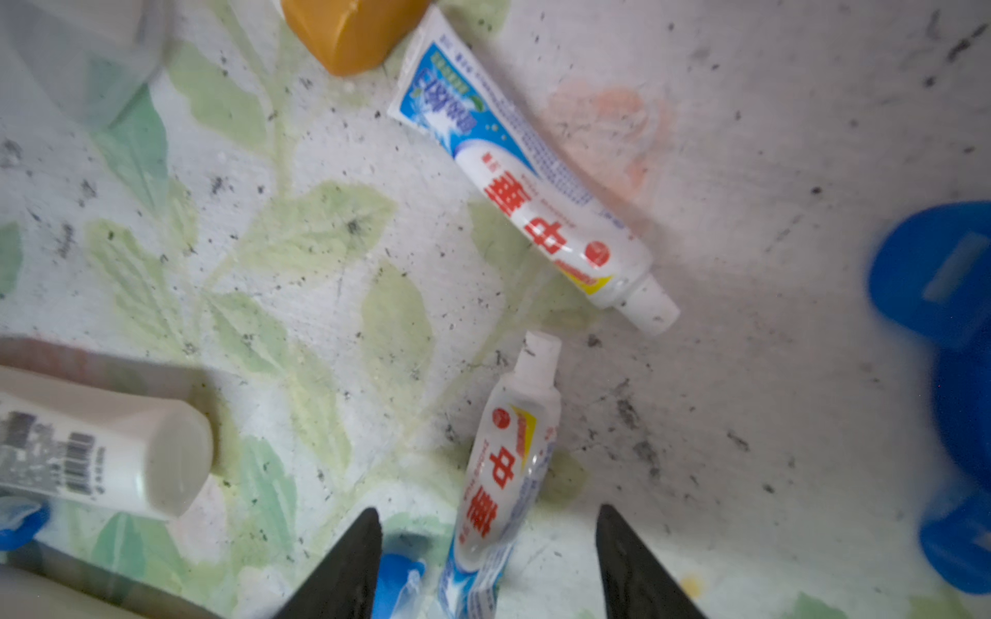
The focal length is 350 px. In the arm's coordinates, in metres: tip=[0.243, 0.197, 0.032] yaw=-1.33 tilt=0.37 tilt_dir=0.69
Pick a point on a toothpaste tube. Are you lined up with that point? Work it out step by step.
Toothpaste tube: pixel (510, 456)
Where the gripper would land: (493, 501)
Error right in the image ≈ 0.004 m
Error up in the image ≈ 0.012 m
Image right, in the arm's axes = (cos(yaw), sin(yaw)) = (cos(-1.33), sin(-1.33)) = (0.238, -0.971)
Image up, in the arm's axes = (-sin(yaw), cos(yaw)) = (0.971, 0.238)
Move = error right * image right + error up * image up = 0.004 * (0.238, -0.971) + 0.012 * (0.971, 0.238) = (0.013, -0.001) m
Target = tip + move = (0.243, 0.197) + (0.013, -0.001) = (0.256, 0.196) m
Distance to move = sqrt(0.013^2 + (-0.001)^2) = 0.013 m
Lined up (within 0.02 m)? 0.013 < 0.02, so yes
